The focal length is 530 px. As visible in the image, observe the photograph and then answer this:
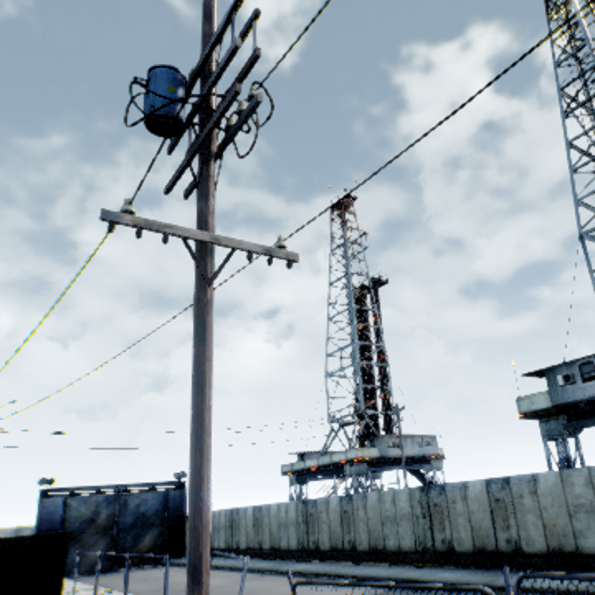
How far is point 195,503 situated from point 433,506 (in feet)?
71.2

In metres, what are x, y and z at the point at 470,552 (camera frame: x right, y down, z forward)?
(7.49, 10.96, 21.97)

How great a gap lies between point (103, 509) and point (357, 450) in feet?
68.4

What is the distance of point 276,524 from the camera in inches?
1422

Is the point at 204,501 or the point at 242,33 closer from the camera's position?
the point at 204,501

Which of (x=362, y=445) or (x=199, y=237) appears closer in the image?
(x=199, y=237)

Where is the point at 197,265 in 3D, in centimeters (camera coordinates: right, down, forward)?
(-108, -36, 617)

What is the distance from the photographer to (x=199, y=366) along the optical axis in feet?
19.0

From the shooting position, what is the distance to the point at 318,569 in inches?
1075

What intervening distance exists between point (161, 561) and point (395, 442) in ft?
70.4

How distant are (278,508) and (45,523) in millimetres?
18795

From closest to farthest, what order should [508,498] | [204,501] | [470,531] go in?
[204,501] → [508,498] → [470,531]

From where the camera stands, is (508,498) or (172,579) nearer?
(508,498)

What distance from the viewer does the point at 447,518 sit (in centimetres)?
2336

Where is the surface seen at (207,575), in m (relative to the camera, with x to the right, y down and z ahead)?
(-0.80, 2.60, 5.11)

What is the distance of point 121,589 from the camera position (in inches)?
1196

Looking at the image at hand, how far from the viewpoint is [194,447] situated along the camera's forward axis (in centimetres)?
550

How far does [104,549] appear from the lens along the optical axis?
44.0m

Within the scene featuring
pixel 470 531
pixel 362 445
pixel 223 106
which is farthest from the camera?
pixel 362 445

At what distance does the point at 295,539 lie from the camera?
33930mm

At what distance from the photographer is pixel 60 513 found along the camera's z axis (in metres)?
43.3

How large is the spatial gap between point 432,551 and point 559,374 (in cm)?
1006

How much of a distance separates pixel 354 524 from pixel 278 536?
8662mm
